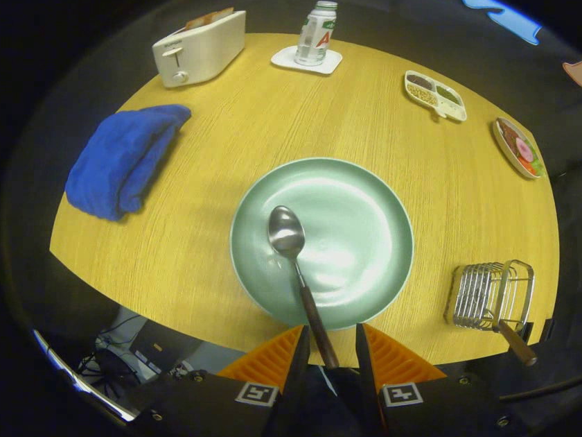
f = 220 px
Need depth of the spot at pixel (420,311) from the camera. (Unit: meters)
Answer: 0.231 metres.
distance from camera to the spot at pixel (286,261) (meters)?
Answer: 0.239 metres.
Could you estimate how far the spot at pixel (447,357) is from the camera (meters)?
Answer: 0.203 metres.
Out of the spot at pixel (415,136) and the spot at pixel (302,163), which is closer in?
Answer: The spot at pixel (302,163).
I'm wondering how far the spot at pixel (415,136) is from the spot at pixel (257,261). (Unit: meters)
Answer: 0.339 metres.
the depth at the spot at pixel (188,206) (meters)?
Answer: 0.259 metres.
